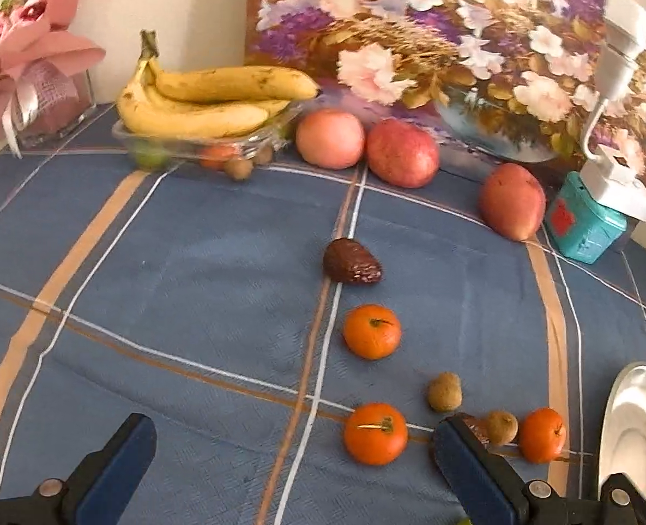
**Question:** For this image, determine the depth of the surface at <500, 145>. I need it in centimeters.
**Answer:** 34.5 centimetres.

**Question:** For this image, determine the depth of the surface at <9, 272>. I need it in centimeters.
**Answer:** 21.6 centimetres.

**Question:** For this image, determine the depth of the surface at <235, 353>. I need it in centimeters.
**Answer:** 20.2 centimetres.

